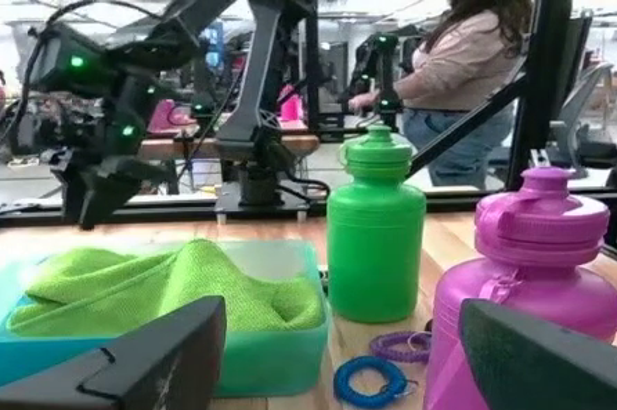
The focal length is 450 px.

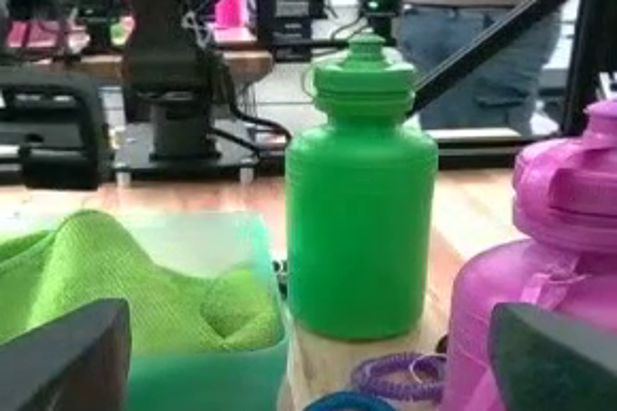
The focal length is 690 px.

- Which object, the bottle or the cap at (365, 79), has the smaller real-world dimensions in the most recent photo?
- the cap
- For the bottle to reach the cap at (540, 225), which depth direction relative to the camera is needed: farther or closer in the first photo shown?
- closer
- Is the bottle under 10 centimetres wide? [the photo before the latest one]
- yes
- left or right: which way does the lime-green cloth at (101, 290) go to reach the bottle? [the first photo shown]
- right
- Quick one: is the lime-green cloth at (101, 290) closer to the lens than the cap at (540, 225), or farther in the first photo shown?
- farther
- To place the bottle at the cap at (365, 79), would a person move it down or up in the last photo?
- up
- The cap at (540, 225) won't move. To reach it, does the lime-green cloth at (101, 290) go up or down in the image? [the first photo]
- up
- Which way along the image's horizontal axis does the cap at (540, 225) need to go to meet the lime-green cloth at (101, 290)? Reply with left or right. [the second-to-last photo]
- left
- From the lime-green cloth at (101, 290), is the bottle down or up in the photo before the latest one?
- up
